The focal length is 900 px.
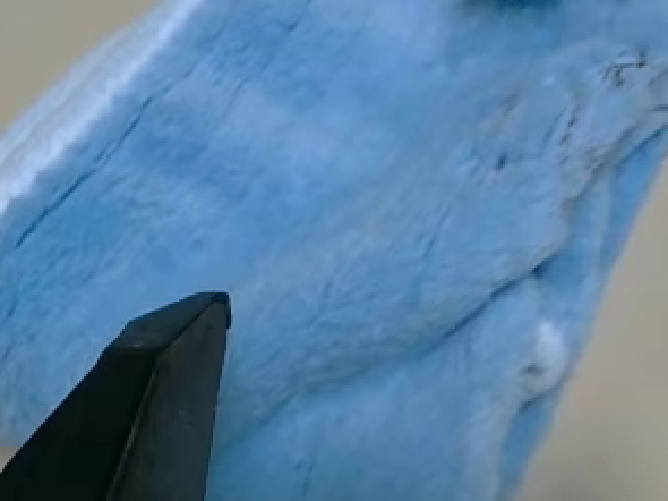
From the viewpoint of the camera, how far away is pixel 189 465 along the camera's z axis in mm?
109

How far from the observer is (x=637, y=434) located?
171mm

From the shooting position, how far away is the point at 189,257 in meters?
0.190

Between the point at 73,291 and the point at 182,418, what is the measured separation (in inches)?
3.36

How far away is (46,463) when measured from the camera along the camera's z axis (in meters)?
0.087

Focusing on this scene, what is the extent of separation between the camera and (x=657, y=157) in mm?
213

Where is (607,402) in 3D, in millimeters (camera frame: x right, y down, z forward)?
(55, 30, 175)

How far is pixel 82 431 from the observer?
9.1 centimetres

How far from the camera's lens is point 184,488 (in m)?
0.108

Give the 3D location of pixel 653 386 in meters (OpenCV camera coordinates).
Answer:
(0.065, 0.028, 0.177)

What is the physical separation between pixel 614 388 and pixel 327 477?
0.207 feet

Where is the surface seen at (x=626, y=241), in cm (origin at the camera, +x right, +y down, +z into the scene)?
(6.7, -0.2, 20.0)

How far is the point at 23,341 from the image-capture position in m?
0.180

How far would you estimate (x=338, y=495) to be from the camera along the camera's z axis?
152 millimetres
